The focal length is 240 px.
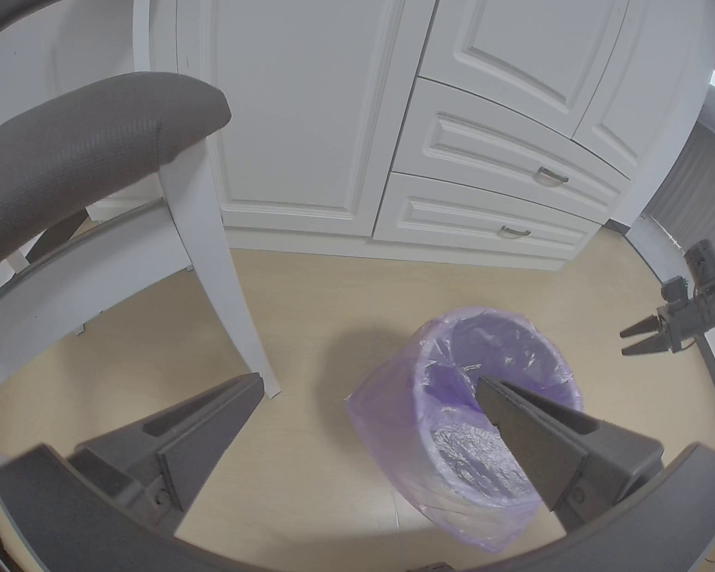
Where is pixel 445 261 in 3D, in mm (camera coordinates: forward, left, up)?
(676, -261, 71)

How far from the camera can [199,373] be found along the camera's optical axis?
1.281 feet

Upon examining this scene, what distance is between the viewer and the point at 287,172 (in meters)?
0.425

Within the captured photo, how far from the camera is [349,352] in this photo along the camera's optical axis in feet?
1.567

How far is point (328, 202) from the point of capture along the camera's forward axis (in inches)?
19.20

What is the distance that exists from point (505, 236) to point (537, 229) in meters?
0.109

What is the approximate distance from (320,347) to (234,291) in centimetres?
33.2

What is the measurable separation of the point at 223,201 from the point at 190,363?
1.119 ft

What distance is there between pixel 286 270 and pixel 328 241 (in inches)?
5.00

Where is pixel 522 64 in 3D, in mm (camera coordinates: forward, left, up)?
(251, -290, 384)

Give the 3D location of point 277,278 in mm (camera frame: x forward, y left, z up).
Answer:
(555, 191, 16)

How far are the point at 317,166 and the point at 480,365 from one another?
1.492 feet

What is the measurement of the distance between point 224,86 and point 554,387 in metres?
0.653

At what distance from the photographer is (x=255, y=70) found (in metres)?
0.268

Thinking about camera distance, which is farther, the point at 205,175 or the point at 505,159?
the point at 505,159

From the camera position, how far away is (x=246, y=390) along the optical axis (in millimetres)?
87

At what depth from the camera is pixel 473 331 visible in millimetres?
300

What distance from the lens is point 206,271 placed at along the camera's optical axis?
136 millimetres

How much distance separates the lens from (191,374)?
1.266ft

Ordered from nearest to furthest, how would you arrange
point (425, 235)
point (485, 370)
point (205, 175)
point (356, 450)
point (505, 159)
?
point (205, 175) → point (485, 370) → point (356, 450) → point (505, 159) → point (425, 235)

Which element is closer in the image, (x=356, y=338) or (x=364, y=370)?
(x=364, y=370)

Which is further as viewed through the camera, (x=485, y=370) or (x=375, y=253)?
(x=375, y=253)

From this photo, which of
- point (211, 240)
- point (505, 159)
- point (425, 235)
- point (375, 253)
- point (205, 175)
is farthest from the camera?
point (375, 253)
